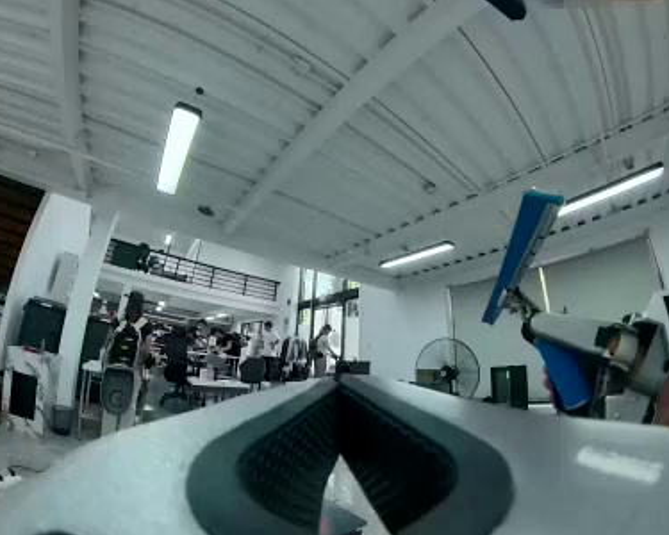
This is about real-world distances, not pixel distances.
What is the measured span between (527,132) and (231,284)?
16.695 ft

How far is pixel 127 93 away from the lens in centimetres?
156.9

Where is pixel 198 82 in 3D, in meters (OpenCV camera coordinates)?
(-0.978, -1.333, 1.563)

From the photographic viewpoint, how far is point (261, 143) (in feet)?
7.170

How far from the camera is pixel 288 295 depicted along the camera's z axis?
18.022 feet

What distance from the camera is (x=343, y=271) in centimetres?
474.3

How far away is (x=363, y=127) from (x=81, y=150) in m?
2.825

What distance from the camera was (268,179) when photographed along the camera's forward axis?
96.19 inches

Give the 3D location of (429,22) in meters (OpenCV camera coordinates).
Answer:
(0.521, -1.304, 1.079)

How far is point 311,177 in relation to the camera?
8.657 feet

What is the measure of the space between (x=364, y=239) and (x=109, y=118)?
3.478 metres

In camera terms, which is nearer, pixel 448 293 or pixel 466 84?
pixel 466 84

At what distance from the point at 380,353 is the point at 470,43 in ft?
17.000

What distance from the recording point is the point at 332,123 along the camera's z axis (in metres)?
1.725

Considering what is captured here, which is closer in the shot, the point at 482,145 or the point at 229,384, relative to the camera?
the point at 482,145

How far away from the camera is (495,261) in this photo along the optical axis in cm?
432.3

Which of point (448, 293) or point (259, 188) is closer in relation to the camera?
point (259, 188)

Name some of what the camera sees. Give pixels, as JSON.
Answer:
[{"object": "squeegee", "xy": [521, 255]}]
